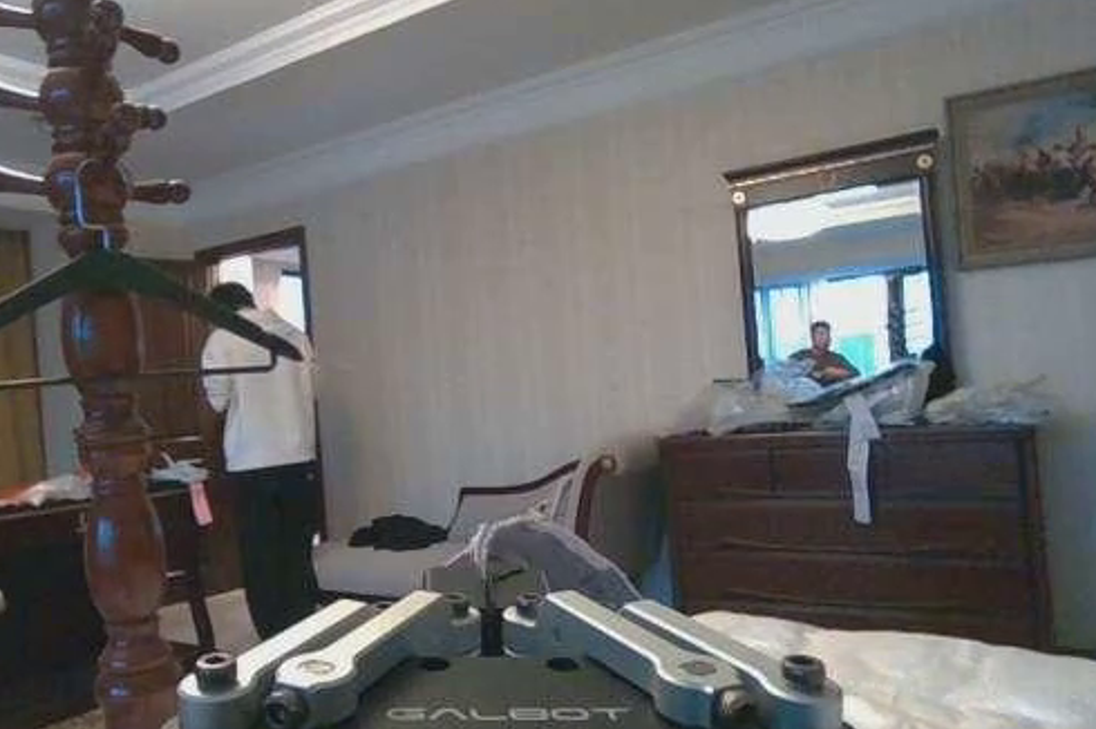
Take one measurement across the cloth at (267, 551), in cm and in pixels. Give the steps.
Physical size ≈ 29.6 cm
Edges: (240, 552), (309, 550)
Size in pixels = √((309 − 240)² + (552 − 550)²) = 69 px
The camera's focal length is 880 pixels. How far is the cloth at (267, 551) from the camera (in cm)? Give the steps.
Distance from the camera = focal length × physical size / size in pixels = 880 × 29.6 / 69 = 377.5 cm
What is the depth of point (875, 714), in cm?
116.9
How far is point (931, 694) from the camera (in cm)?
123.5
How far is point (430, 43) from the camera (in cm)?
352.0
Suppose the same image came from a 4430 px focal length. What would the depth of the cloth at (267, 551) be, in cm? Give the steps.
Distance from the camera = focal length × physical size / size in pixels = 4430 × 29.6 / 69 = 1900.4 cm
